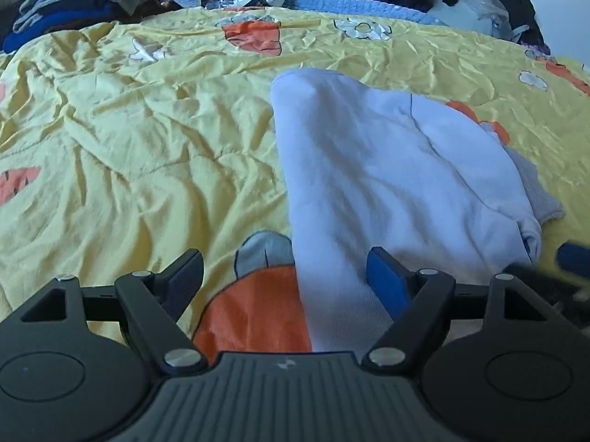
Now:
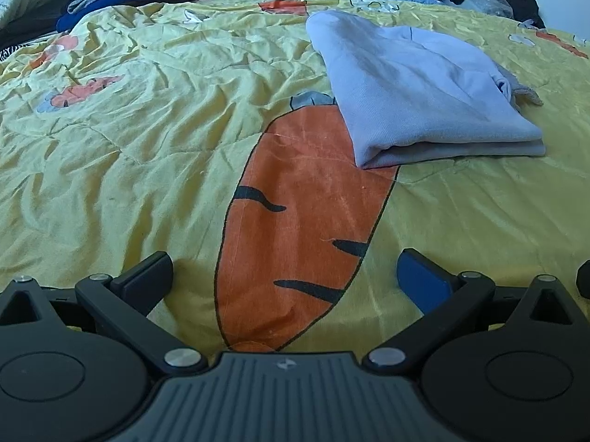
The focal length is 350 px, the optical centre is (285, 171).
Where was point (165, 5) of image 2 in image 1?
[115, 26]
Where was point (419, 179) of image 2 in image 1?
hidden
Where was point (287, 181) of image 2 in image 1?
hidden
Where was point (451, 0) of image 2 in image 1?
[444, 1]
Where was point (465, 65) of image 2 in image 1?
[483, 184]
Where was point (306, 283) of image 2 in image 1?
out of view
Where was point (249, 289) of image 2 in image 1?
out of view
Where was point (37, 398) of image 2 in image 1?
on the gripper
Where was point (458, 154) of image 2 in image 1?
hidden
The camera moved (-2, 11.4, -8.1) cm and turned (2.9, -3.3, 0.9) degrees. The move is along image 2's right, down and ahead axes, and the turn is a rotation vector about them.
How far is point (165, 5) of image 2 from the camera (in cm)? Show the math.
Match in image 1: (115, 26)
Lens distortion: too large to triangulate
Depth by eye ≈ 59.7 cm
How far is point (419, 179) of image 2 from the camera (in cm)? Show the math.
Match in image 1: hidden, so can't triangulate
Depth by eye ≈ 19.5 cm
